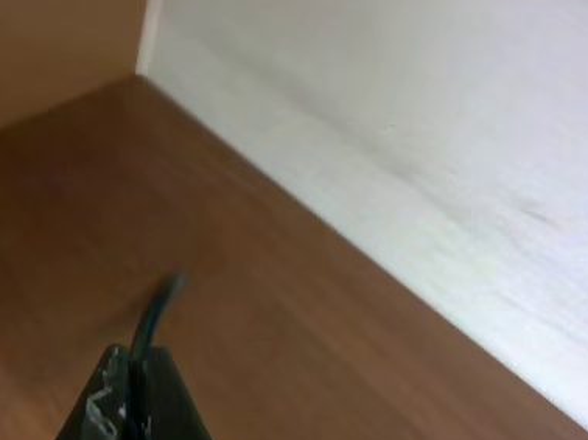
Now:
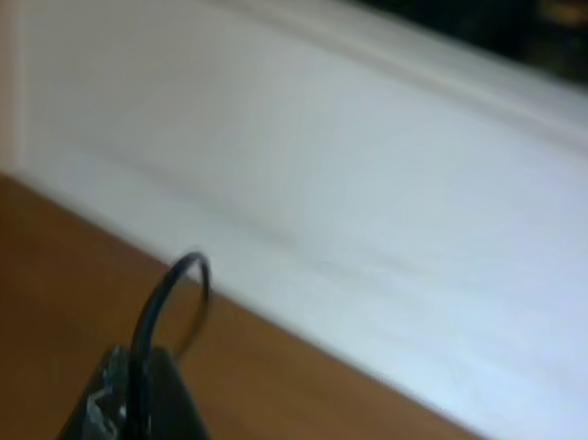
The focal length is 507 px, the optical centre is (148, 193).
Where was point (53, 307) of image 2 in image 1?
[157, 193]
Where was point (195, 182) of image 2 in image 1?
[324, 95]
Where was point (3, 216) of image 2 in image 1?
[128, 109]
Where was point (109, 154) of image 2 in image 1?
[242, 59]
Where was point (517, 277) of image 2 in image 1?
out of view
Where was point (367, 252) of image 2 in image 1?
[504, 193]
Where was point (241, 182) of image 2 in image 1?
[374, 99]
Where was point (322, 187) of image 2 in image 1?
[466, 110]
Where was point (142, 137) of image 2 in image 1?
[278, 42]
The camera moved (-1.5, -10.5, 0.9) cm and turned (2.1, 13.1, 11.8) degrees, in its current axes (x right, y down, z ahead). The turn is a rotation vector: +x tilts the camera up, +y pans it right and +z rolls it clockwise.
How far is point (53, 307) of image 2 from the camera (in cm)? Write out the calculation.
Match in image 1: (157, 193)
Lens distortion: small
Corrected for the turn = (157, 193) rotated by (-2.1, -13.1, -11.8) degrees = (42, 222)
Parallax in y = 222 - 307 = -85 px
Pixels from centre = 222 - 193 = 29 px
Depth = (focal length × move down - pixels from centre × move ahead) / parallax = (507 × (-10.5) - 29 × 0.9) / (-85) = (-5323.5 - 26.1) / (-85) = -5349.6 / (-85) = 62.9 cm
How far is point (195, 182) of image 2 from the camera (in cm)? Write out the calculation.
Match in image 1: (324, 95)
Lens distortion: small
Corrected for the turn = (324, 95) rotated by (-2.1, -13.1, -11.8) degrees = (181, 98)
Parallax in y = 98 - 182 = -84 px
Pixels from centre = 98 - 193 = -95 px
Depth = (focal length × move down - pixels from centre × move ahead) / parallax = (507 × (-10.5) - (-95) × 0.9) / (-84) = (-5323.5 - (-85.5)) / (-84) = -5238 / (-84) = 62.4 cm
